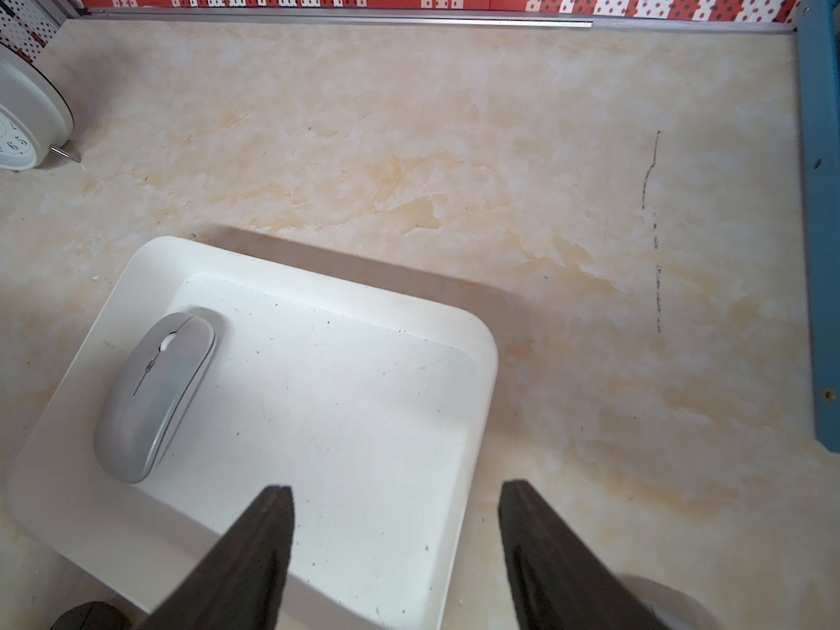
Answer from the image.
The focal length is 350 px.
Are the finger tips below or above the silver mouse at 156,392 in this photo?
below
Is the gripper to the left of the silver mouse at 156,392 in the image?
no
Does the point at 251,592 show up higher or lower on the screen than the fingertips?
lower
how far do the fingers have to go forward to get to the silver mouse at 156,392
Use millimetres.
~126 mm
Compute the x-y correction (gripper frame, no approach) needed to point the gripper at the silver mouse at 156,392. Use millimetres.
158 mm left; 64 mm down
